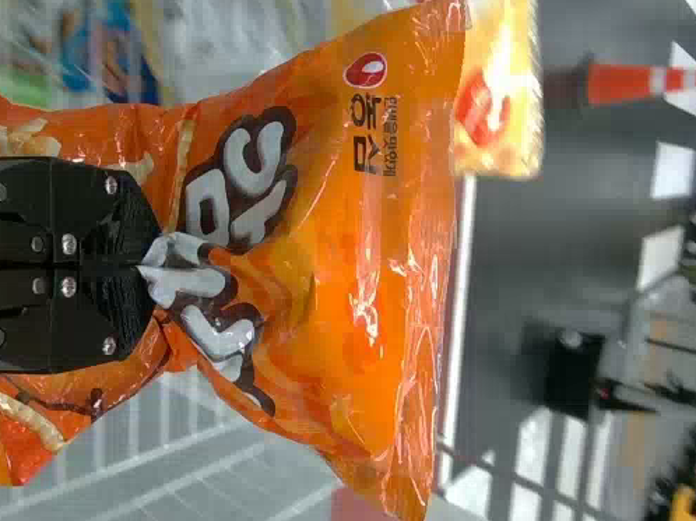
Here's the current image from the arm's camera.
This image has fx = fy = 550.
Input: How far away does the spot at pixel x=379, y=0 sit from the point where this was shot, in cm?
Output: 27.1cm
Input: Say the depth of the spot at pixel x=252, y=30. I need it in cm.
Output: 29.2cm
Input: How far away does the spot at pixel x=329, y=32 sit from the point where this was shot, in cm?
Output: 28.2cm
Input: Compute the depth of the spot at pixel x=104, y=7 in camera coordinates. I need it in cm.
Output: 42.2cm
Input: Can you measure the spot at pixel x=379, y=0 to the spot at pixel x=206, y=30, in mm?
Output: 95mm
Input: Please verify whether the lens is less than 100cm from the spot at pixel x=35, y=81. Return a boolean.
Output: true
